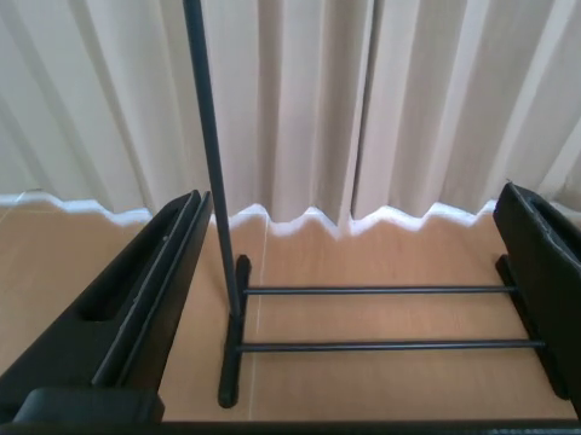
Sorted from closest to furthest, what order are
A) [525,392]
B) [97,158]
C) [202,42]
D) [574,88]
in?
[202,42] → [525,392] → [574,88] → [97,158]

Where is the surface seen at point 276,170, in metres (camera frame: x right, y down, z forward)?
(-0.036, -0.132, 1.124)

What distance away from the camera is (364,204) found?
1.215 metres

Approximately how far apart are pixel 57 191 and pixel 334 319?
956mm

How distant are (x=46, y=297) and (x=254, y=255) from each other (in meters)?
0.540

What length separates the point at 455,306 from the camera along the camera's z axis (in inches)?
40.41

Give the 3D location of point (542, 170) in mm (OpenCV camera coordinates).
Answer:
(772, -144, 1160)

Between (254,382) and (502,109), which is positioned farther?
(502,109)

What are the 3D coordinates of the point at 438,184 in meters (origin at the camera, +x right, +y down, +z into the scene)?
(0.468, -0.107, 1.225)

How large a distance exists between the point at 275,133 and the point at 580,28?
2.625 ft

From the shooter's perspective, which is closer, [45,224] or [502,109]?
[502,109]

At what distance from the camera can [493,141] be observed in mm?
1096

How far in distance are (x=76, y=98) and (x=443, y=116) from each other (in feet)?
3.126

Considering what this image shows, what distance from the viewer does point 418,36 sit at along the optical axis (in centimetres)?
92.3

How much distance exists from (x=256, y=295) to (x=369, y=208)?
44.9 cm

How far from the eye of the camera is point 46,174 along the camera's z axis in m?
1.267

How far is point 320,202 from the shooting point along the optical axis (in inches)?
49.24

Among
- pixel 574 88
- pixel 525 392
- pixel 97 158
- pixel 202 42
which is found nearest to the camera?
pixel 202 42

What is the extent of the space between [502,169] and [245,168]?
787 mm

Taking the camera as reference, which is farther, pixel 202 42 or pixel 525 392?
pixel 525 392

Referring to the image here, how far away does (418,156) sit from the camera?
111.8 centimetres

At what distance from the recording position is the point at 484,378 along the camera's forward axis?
876mm

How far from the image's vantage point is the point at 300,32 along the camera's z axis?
0.905 meters
